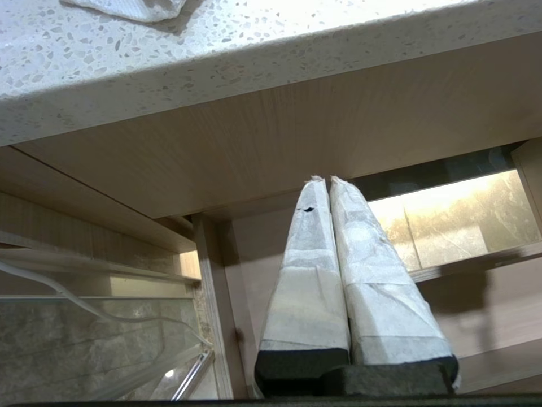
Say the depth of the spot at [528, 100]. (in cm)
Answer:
Close to 36 centimetres.
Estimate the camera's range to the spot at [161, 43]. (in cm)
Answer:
Roughly 18 centimetres.
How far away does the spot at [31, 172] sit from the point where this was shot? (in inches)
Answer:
It's 12 inches away.
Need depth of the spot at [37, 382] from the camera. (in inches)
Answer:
It's 14 inches away.
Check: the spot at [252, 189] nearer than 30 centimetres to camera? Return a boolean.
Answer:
False
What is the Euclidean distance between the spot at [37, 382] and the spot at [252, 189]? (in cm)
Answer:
Estimated: 30 centimetres.
